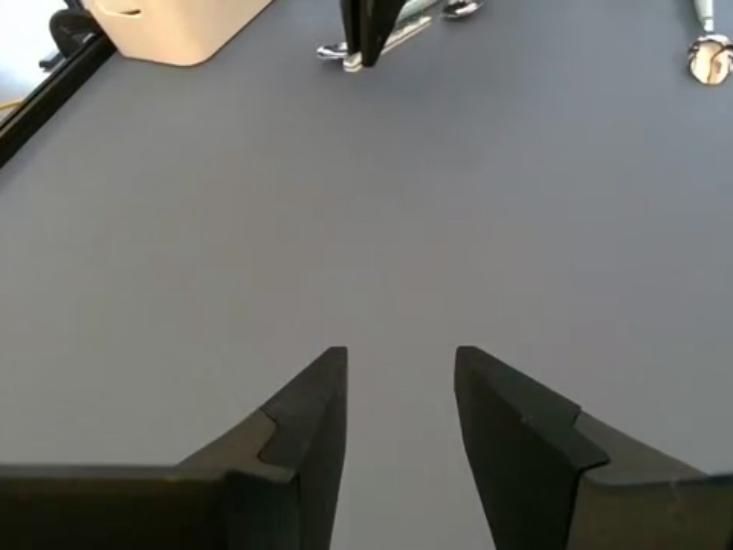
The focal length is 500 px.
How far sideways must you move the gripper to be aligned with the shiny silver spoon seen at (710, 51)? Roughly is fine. My estimate is 24cm to the right.
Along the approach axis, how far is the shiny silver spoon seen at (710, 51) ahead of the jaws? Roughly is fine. 28cm more.
